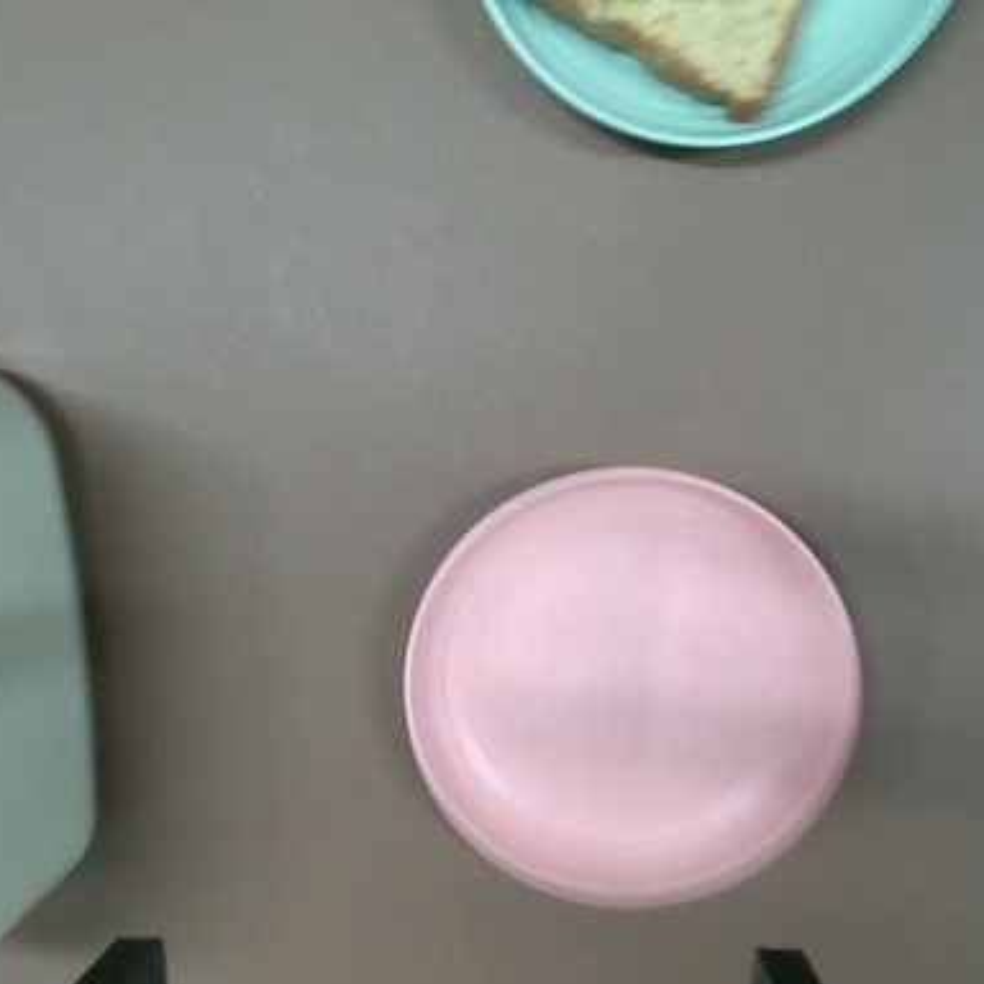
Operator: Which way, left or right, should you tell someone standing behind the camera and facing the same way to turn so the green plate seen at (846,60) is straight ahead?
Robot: Right
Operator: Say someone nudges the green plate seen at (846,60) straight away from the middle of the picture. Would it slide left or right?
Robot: Right
